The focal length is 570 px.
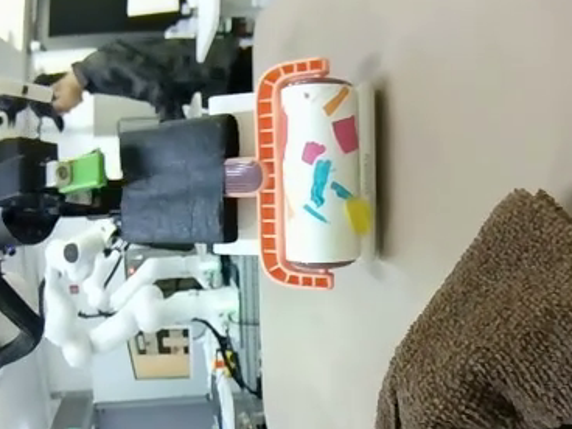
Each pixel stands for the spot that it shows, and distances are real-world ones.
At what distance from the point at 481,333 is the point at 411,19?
212 mm

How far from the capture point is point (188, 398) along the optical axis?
559.5 centimetres

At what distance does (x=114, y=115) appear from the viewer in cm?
566.7

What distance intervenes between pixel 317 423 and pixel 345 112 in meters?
0.320

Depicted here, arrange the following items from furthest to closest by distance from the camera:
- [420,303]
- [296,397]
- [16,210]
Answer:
[296,397] → [16,210] → [420,303]

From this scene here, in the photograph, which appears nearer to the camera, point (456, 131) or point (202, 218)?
point (456, 131)

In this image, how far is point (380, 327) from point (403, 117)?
12.9cm

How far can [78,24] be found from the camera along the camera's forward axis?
224.95 inches

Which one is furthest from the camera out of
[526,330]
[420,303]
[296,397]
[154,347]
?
[154,347]

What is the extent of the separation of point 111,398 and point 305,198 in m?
5.730

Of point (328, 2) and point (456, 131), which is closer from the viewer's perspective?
point (456, 131)

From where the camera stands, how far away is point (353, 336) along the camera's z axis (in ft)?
1.287

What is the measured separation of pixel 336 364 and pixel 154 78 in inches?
73.53

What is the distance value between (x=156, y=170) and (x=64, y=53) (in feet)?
19.897

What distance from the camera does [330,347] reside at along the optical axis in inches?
17.92

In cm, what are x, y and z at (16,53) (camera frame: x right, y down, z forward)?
(-277.8, -172.9, 531.0)

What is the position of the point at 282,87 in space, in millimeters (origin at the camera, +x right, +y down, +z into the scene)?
(-2, -71, 312)

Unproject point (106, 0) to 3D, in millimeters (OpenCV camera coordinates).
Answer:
(-1951, -2381, 5754)

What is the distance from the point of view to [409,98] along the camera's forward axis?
11.30 inches

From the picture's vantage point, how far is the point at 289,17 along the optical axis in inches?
21.65

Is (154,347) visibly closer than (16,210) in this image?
No

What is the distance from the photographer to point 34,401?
5061 millimetres

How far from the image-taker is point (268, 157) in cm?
33.5
